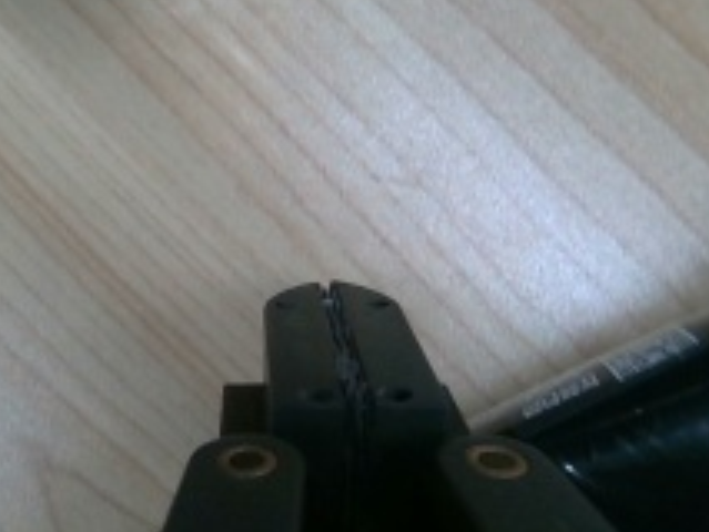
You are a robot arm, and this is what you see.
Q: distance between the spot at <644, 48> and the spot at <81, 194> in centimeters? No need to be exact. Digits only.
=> 9
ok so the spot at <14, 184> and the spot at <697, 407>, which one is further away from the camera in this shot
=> spot at <14, 184>
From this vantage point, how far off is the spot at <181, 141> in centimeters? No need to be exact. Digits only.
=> 12
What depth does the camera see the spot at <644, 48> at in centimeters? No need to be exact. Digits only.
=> 12
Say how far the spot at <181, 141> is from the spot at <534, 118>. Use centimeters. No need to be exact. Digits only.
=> 6
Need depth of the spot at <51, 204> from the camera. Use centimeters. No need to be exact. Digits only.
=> 12
